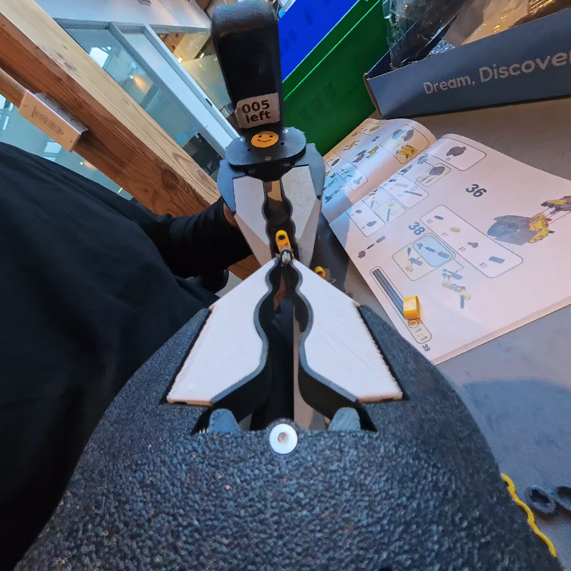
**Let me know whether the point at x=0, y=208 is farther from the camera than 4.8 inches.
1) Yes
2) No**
1

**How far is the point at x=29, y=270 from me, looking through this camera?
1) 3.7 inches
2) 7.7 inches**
2

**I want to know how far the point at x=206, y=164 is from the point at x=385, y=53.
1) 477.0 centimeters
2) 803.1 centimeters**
1

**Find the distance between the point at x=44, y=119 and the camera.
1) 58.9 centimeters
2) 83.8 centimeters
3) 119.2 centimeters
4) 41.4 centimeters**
1

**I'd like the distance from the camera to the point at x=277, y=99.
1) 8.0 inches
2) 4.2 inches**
1

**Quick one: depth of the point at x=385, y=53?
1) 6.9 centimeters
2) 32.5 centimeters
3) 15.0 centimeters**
2

